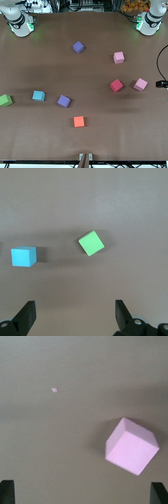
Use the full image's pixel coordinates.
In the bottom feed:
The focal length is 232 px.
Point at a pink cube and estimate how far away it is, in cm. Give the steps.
Location: (131, 446)
Edges: (110, 435), (151, 459)
Apparent size = √((151 - 110)² + (459 - 435)²) = 48 px
Physical size ≈ 8.0 cm
Depth = focal length × physical size / apparent size = 232 × 8.0 / 48 = 38.7 cm
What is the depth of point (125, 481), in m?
0.454
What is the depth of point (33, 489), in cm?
47.2
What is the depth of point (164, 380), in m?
0.384
